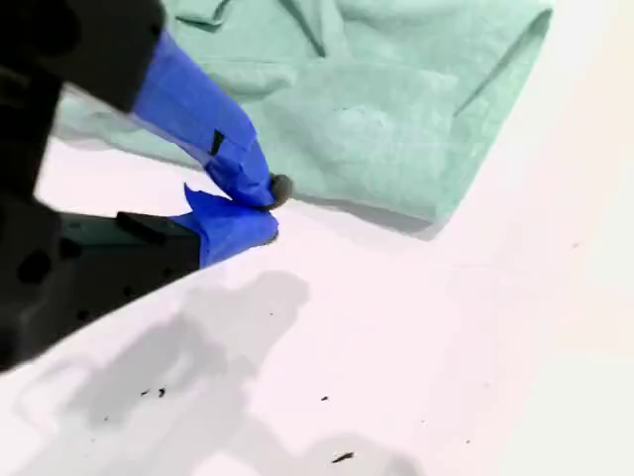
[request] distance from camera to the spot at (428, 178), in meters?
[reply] 0.175
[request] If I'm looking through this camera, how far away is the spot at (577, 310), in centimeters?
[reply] 16.5
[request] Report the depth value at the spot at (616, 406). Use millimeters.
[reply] 152
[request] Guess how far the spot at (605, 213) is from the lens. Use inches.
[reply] 6.9
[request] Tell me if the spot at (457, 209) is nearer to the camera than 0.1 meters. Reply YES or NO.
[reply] NO
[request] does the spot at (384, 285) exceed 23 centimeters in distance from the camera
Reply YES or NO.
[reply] NO
